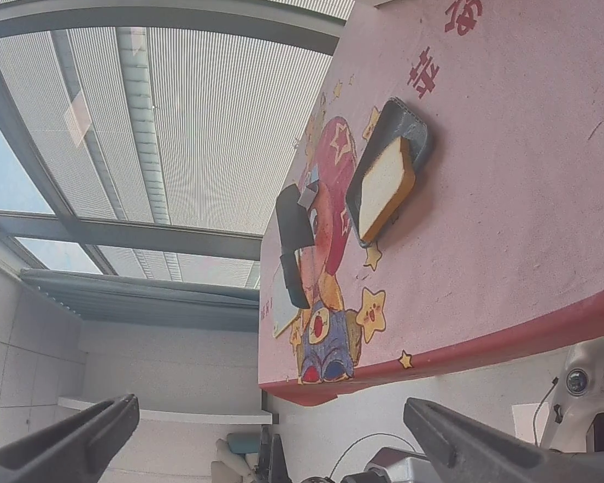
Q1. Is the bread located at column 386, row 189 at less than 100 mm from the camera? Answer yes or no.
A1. No.

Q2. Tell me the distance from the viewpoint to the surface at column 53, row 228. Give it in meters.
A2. It's roughly 1.56 m from the lens.

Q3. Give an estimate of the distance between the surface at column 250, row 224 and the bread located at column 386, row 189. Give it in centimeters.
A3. Close to 160 cm.

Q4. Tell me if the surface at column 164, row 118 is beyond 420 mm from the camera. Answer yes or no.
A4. Yes.

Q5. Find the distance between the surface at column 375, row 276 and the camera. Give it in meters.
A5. Maybe 0.33 m.

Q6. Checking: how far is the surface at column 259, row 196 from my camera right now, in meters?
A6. It's roughly 1.55 m from the lens.

